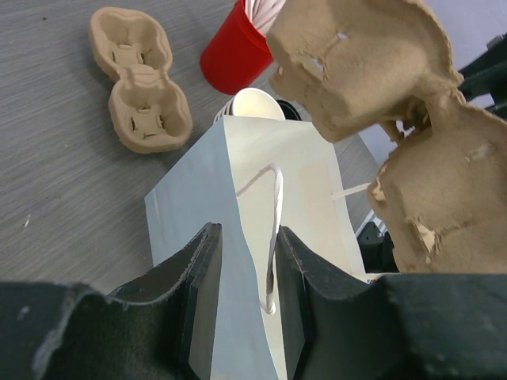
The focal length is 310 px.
(1) In a list sorted by decreasing x-coordinate, would an object exactly at the image centre come after or before the brown pulp cup carrier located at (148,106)?
Solution: Before
(2) To tow the brown pulp cup carrier toward the nearer side edge of the picture, do you pull it left?
Solution: Yes
